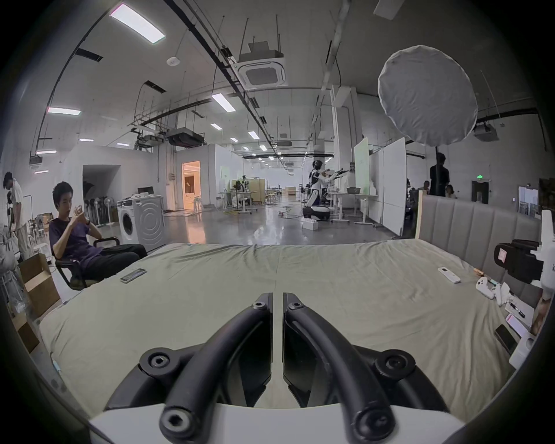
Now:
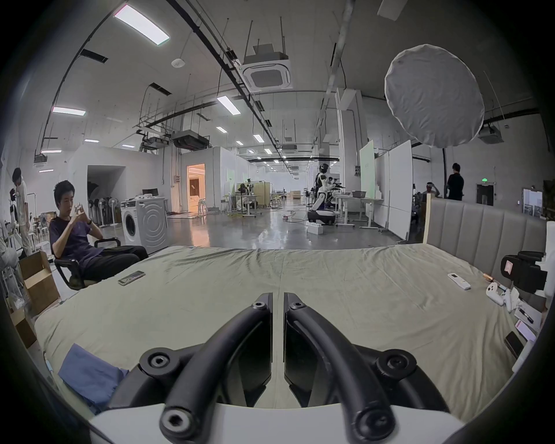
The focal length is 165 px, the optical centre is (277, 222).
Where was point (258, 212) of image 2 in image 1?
[254, 209]
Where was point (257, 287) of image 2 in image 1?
[254, 281]
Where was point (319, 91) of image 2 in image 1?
[314, 88]
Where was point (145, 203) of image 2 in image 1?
[142, 202]
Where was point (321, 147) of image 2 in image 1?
[316, 143]
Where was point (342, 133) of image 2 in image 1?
[336, 130]
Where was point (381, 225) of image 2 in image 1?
[376, 220]
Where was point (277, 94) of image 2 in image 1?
[272, 92]
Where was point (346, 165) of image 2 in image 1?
[340, 161]
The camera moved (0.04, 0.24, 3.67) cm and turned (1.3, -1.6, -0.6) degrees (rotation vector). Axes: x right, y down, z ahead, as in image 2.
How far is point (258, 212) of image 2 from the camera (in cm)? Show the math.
Match in image 1: (254, 209)
Lens distortion: small
With the camera's turn undone = (254, 209) rotated by (-1.3, 1.6, 0.6) degrees = (259, 213)
Disparity in x = 259 - 258 = 1 px, too small to triangulate
Depth ≈ 618.6 cm
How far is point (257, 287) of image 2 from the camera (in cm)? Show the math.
Match in image 1: (254, 281)
Lens distortion: small
With the camera's turn undone = (254, 281) rotated by (-1.3, 1.6, 0.6) degrees = (258, 285)
Disparity in y = 285 - 287 = -2 px, too small to triangulate
Depth ≈ 59.9 cm
